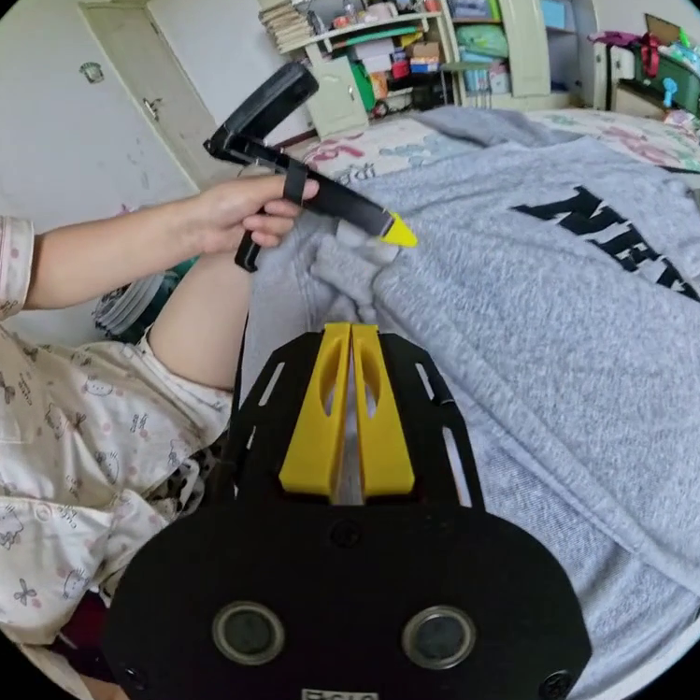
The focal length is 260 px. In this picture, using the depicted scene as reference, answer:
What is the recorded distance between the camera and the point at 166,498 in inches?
9.04

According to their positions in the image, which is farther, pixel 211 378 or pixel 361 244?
pixel 211 378

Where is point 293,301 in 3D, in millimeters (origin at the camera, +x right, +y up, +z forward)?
(-48, 41, 221)

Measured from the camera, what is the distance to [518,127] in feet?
1.04

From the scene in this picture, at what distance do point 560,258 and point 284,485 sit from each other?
223 mm

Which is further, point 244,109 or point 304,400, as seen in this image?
point 244,109

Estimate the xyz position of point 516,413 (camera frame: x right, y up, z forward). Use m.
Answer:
(0.091, -0.036, 0.127)

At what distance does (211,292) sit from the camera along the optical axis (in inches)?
11.59

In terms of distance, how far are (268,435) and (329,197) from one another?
0.19m

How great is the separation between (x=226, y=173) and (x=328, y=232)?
267.7 cm

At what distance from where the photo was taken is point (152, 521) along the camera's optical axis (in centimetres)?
19.7

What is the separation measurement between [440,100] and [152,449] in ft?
7.57

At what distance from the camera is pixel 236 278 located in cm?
29.2

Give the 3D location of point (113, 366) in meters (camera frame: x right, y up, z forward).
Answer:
(-0.315, -0.029, 0.269)

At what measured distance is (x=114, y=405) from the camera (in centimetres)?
23.0

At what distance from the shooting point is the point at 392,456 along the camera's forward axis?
0.222 ft

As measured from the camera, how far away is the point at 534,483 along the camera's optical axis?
4.21 inches

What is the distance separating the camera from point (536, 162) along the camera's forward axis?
0.744 ft

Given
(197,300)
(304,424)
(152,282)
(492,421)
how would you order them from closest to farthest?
(304,424), (492,421), (197,300), (152,282)

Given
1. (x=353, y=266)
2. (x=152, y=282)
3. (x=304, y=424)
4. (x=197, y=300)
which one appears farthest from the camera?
(x=152, y=282)

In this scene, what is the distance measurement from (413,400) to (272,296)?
19.0 cm

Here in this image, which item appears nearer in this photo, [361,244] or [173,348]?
[361,244]

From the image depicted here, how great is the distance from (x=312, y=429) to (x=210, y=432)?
0.32 m
